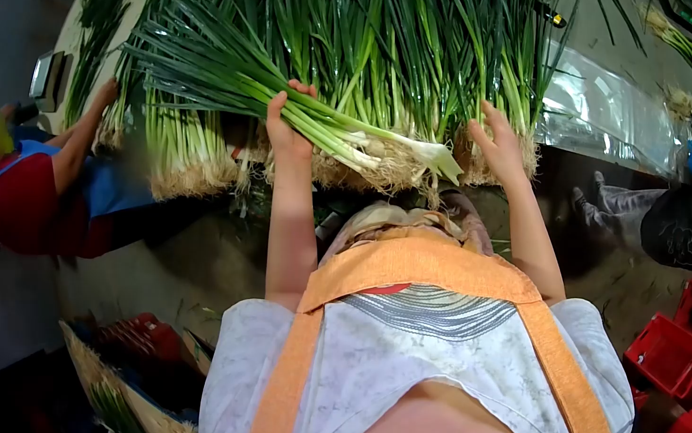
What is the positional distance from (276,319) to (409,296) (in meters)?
0.15

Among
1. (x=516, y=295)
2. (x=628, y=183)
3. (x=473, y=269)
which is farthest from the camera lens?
(x=628, y=183)

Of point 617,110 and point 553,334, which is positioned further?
point 617,110

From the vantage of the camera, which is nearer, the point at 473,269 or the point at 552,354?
the point at 552,354

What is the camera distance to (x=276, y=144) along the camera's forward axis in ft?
1.31

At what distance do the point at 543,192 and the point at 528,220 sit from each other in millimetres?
1238

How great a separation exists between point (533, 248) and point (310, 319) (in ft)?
1.08

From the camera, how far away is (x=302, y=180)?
41.3 centimetres

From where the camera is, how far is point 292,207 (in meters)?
0.41

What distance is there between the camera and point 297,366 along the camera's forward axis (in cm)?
21.3

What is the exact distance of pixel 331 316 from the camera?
241mm

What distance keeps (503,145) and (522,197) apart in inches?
3.28

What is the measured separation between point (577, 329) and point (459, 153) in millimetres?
423

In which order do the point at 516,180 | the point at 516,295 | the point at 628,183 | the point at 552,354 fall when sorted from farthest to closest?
the point at 628,183, the point at 516,180, the point at 516,295, the point at 552,354

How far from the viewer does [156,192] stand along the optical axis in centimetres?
60.6

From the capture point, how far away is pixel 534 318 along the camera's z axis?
20.8 cm

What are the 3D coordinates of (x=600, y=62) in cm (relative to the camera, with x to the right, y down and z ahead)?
(69.5, -41.2, 48.9)

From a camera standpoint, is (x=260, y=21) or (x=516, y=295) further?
(x=260, y=21)

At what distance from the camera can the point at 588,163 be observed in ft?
3.76

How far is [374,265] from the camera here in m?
0.28

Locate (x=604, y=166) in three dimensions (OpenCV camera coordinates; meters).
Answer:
(1.376, -0.234, 1.090)

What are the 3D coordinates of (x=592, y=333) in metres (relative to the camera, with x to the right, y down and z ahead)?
(0.250, 0.134, 0.205)

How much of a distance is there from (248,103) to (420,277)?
0.34 meters
